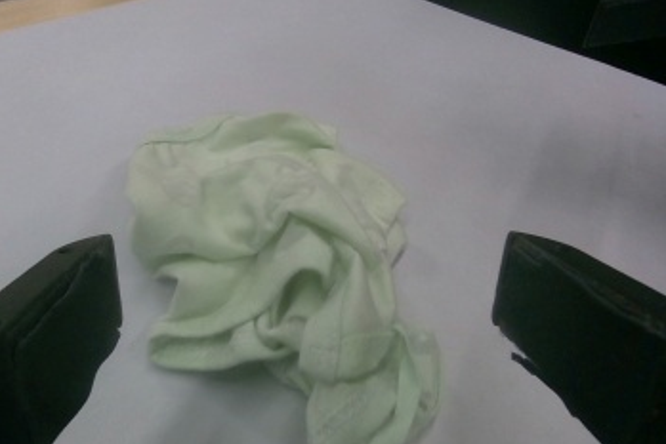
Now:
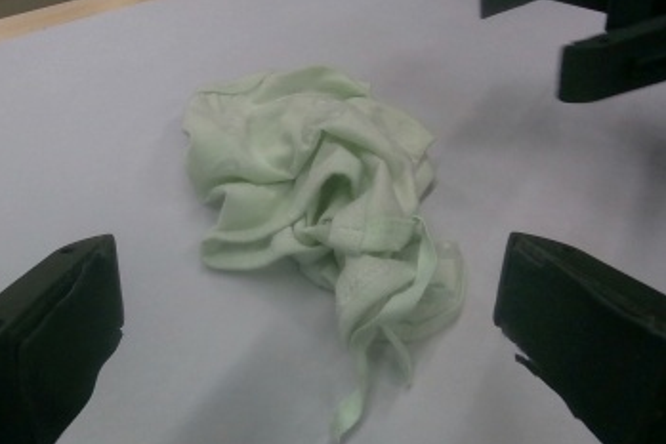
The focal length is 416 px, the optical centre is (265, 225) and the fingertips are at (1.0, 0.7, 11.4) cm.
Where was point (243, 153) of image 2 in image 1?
[197, 228]
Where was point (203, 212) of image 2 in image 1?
[151, 288]
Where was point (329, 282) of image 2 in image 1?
[296, 384]
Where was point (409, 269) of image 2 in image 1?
[389, 393]
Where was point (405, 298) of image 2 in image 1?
[386, 435]
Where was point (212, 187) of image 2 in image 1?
[162, 265]
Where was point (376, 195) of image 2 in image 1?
[352, 302]
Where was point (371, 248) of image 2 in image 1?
[347, 375]
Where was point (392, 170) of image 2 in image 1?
[367, 263]
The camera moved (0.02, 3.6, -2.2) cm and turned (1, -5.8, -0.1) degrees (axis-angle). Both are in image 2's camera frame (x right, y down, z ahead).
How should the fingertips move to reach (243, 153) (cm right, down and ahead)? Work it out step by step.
In image 1: (197, 228)
Lens distortion: small
Without the rotation = (197, 228) rotated by (-1, 5.8, 0.1) degrees = (240, 235)
Disparity in y = 235 - 153 = 82 px
Pixels from centre = 235 - 225 = 10 px
Depth = (focal length * move down - pixels from centre * move ahead) / disparity = (416 * 3.6 - 10 * (-2.2)) / 82 = (1497.6 - (-22)) / 82 = 1519.6 / 82 = 18.5 cm
Right of the camera = (x - centre x) * depth / focal length = (243 - 265) * 18.5 / 416 = -1.0 cm
Down from the camera = (y - centre y) * depth / focal length = (153 - 225) * 18.5 / 416 = -3.2 cm
Offset = (right, down, depth) - fingertips = (-1.0, -3.2, 18.5) - (1.0, 0.7, 11.4) = (-2.0, -3.9, 7.1) cm
Would the fingertips close on that exact spot? no
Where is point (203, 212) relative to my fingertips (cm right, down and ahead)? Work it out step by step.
In image 1: (151, 288)
Lens distortion: small
Without the rotation = (151, 288) rotated by (-1, 5.8, 0.1) degrees = (195, 294)
Disparity in y = 294 - 212 = 82 px
Pixels from centre = 294 - 225 = 69 px
Depth = (focal length * move down - pixels from centre * move ahead) / disparity = (416 * 3.6 - 69 * (-2.2)) / 82 = (1497.6 - (-151.8)) / 82 = 1649.4 / 82 = 20.1 cm
Right of the camera = (x - centre x) * depth / focal length = (203 - 265) * 20.1 / 416 = -3.0 cm
Down from the camera = (y - centre y) * depth / focal length = (212 - 225) * 20.1 / 416 = -0.6 cm
Offset = (right, down, depth) - fingertips = (-3.0, -0.6, 20.1) - (1.0, 0.7, 11.4) = (-4.0, -1.3, 8.7) cm
Would the fingertips close on that exact spot? no
